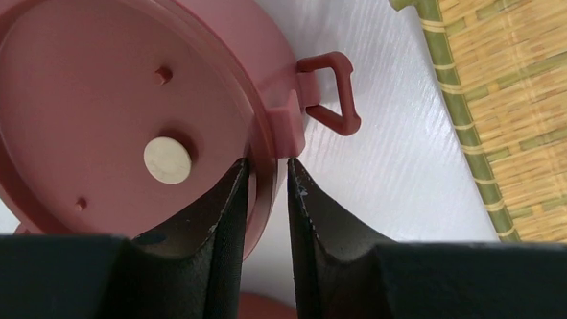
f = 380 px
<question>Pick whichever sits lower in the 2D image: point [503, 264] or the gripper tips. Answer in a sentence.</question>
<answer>In the 2D image, point [503, 264] appears lower than the gripper tips.</answer>
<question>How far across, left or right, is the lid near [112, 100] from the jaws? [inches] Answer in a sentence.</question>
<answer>Compared with the fingertips, the lid near [112, 100] sits off to the side by 2.5 in left.</answer>
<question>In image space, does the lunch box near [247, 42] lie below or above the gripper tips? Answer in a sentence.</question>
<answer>In the photo, the lunch box near [247, 42] is above the gripper tips.</answer>
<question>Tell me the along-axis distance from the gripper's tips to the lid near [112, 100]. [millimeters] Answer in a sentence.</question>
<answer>Counting only the direction the gripper points, the lid near [112, 100] is ahead of the jaw tips by 24 mm.</answer>
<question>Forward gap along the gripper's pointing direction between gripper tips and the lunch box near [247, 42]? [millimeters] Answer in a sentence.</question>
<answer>The forward offset of the lunch box near [247, 42] from the gripper's fingertips along the gripper's pointing direction is 33 mm.</answer>
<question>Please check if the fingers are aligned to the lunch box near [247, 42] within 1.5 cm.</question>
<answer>no</answer>
